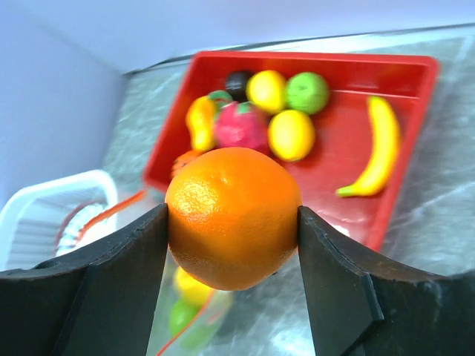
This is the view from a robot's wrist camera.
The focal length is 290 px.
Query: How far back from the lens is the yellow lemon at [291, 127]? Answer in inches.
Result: 17.8 in or so.
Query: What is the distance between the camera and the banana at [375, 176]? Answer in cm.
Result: It's 39.7 cm away.
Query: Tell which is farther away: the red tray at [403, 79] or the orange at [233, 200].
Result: The red tray, I'd say.
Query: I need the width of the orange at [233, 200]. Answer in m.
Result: Something like 0.060 m.
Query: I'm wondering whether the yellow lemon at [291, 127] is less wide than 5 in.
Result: yes
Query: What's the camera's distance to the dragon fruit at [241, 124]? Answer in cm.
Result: Maybe 46.8 cm.
